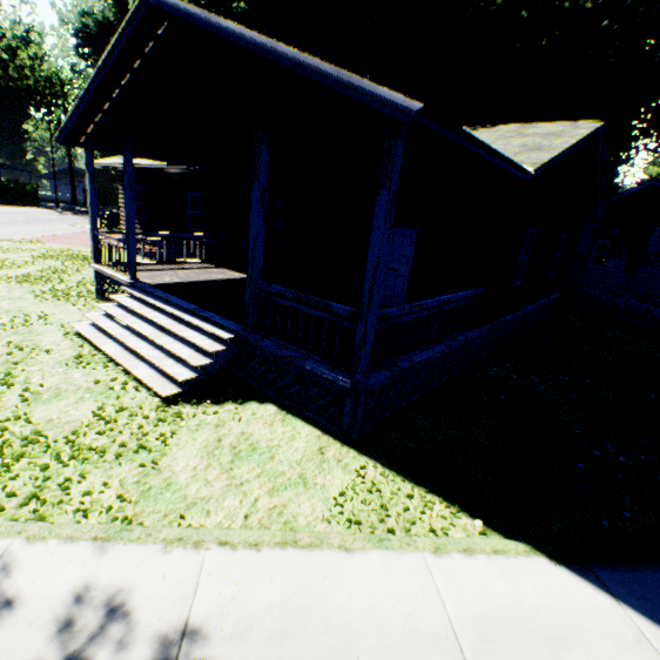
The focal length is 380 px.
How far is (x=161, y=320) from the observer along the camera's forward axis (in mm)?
7962

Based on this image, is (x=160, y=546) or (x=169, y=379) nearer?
(x=160, y=546)

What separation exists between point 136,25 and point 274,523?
346 inches

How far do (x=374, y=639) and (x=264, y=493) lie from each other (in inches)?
77.5

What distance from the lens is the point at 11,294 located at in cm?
1096

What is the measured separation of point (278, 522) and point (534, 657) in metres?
2.55

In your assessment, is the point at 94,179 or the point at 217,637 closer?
the point at 217,637

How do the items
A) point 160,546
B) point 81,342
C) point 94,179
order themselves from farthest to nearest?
point 94,179 > point 81,342 > point 160,546

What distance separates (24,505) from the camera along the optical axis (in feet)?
12.9

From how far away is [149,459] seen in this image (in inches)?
193

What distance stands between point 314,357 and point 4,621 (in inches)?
171

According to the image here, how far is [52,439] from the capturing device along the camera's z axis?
5.02 m

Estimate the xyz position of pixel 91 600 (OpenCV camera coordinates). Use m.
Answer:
(-1.99, 2.25, 3.06)

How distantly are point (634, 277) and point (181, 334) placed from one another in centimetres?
2334

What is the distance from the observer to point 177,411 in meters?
5.98

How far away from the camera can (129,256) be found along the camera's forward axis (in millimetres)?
9654

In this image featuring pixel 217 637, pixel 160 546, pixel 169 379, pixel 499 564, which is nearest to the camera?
pixel 217 637

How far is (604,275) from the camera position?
22.5m

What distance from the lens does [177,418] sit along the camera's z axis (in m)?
5.89

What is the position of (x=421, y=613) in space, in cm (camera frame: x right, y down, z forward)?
(80, 251, 337)

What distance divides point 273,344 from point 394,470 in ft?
9.27

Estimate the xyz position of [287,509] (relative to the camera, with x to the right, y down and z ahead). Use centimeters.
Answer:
(-52, 211, 442)

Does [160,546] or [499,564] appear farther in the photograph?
[499,564]
